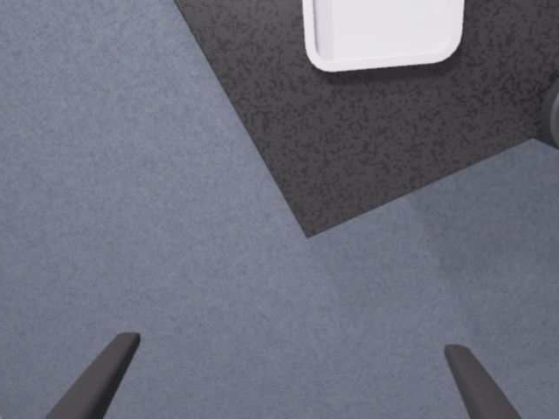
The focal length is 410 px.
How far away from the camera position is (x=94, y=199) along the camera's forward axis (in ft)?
4.30

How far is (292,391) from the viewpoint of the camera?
158.3cm

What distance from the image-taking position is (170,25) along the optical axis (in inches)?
43.30

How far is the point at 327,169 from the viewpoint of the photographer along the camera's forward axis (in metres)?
0.42

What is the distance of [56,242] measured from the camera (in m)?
1.38

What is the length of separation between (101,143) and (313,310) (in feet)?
2.85

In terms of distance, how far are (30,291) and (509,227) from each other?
1623mm

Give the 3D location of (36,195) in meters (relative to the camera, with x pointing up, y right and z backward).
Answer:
(0.046, -0.764, -1.316)

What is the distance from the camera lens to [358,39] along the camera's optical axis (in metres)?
0.37

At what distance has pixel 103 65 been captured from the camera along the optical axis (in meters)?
1.15

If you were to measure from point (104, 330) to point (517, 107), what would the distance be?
4.980 ft

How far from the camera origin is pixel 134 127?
3.981 feet

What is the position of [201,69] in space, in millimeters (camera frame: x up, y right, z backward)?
(387, -214, -1139)

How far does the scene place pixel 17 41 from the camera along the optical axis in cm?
113.9

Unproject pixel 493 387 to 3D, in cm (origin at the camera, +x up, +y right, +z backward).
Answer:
(-5.3, 6.4, -12.1)
